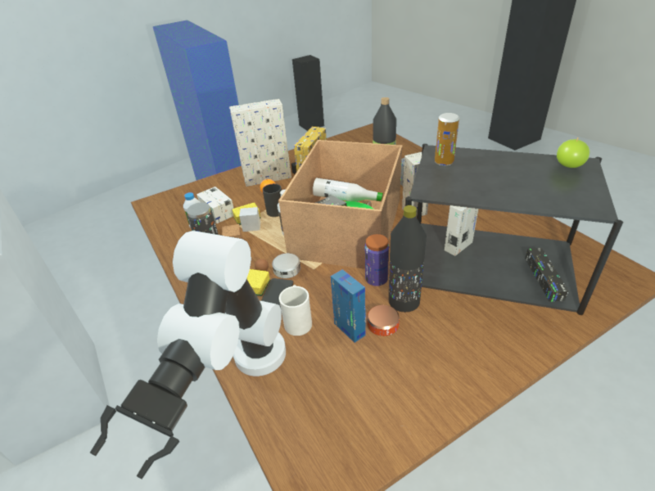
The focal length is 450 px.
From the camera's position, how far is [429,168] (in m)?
1.225

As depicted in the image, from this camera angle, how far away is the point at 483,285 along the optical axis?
1.269 meters

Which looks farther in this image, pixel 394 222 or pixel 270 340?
pixel 394 222

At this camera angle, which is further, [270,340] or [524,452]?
[524,452]

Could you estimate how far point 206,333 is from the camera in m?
0.760

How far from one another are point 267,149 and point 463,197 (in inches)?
34.56

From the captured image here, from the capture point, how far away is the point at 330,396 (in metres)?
1.031

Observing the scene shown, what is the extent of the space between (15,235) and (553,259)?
1.904m

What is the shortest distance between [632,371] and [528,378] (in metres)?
1.401

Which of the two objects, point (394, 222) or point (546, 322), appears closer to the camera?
point (546, 322)

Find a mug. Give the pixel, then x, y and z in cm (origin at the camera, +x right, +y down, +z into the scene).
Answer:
(295, 315), at (-8.0, 17.7, 112.9)

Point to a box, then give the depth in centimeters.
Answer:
[460,228], 131.4 centimeters

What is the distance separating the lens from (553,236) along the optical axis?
142.9 centimetres

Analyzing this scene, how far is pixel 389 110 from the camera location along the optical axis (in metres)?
1.618

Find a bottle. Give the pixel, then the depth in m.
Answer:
(406,262), 1.105 m

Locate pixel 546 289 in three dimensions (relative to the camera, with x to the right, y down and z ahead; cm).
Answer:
(59.7, 11.9, 121.5)

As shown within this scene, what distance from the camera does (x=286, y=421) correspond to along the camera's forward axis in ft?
3.248

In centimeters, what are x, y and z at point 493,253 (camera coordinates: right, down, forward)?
(51.1, 2.4, 137.3)

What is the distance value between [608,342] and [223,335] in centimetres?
210.9

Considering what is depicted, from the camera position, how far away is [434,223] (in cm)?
152.3
